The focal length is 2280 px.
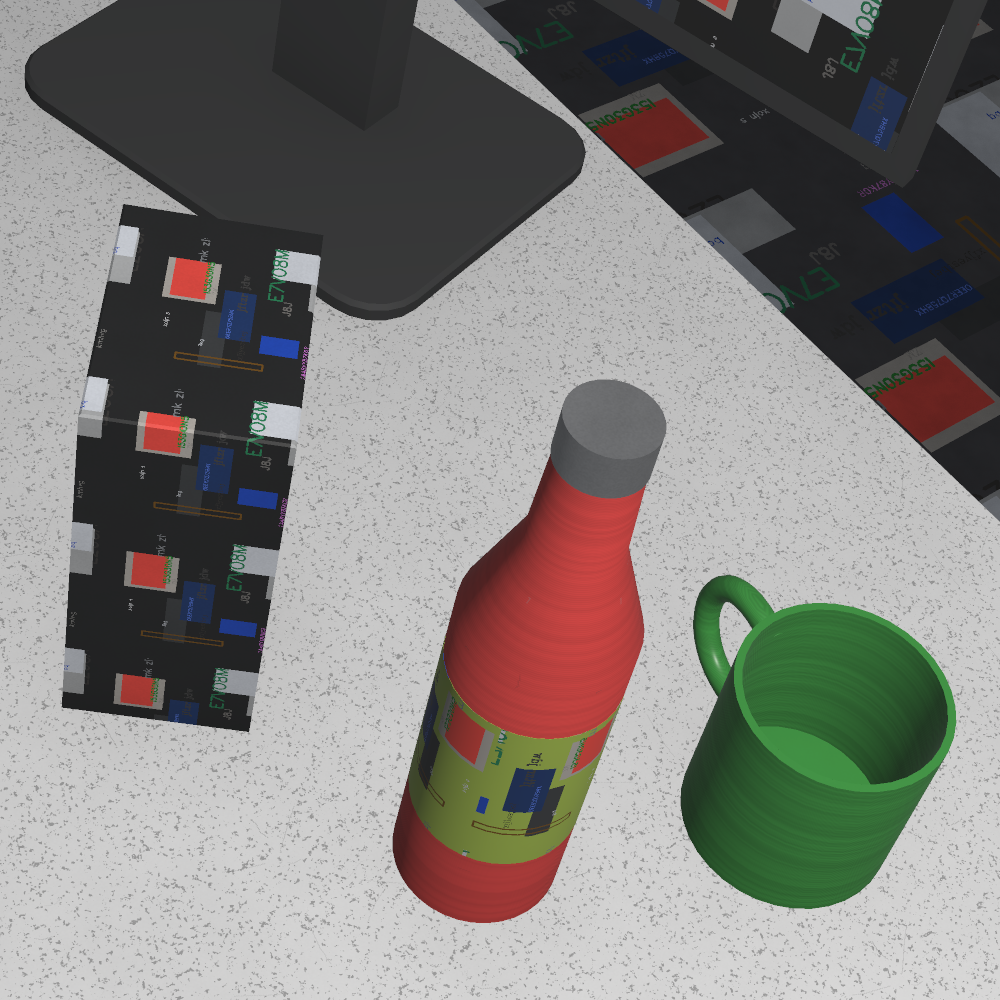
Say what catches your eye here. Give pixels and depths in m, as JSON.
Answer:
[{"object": "box", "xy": [186, 465], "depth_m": 0.715}, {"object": "mug", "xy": [827, 721], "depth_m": 0.857}]

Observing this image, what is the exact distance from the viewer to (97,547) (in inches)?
29.44

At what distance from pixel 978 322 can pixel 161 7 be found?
1139mm

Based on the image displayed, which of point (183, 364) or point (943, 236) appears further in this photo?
point (943, 236)

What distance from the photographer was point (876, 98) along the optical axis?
2.749 ft

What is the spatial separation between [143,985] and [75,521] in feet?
0.51

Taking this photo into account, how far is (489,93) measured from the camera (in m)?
1.07

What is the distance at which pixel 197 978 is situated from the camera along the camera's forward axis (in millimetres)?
760

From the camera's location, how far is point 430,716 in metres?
0.74

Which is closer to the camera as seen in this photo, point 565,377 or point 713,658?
point 713,658

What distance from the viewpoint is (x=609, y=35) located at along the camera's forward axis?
2.21m

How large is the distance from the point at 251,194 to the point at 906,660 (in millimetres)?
365

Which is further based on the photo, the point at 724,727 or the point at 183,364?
the point at 724,727

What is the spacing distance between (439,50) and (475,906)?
462mm

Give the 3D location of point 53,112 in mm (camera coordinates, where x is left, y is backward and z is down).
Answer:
(199, -1013, -172)

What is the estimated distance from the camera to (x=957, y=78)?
2265 mm

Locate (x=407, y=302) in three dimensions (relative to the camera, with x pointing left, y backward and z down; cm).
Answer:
(3.9, -97.0, -8.4)

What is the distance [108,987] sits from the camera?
0.75 meters
